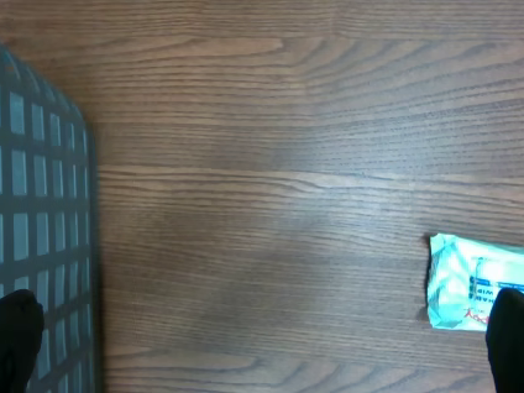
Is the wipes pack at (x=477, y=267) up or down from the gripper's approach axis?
down

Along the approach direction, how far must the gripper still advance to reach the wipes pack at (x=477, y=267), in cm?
approx. 17.9 cm

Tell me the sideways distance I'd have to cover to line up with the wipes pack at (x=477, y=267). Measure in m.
right 0.177 m

